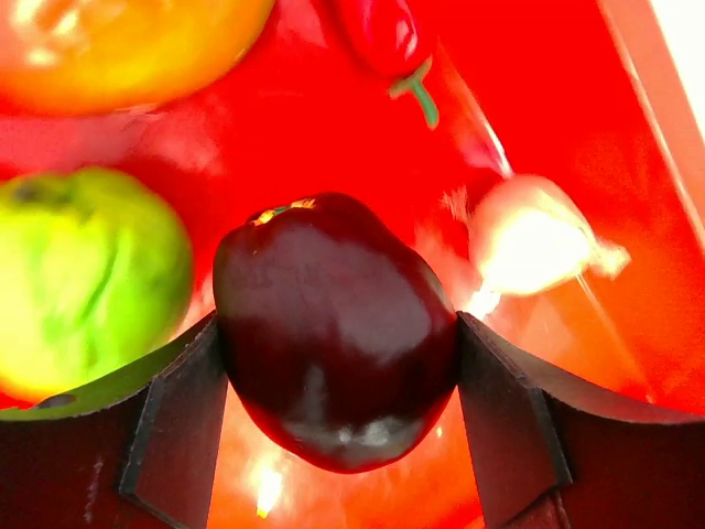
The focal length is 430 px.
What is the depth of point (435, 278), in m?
0.132
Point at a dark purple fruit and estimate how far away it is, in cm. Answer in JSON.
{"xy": [331, 320], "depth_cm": 11.0}
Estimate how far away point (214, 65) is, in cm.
12.5
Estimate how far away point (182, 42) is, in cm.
11.4
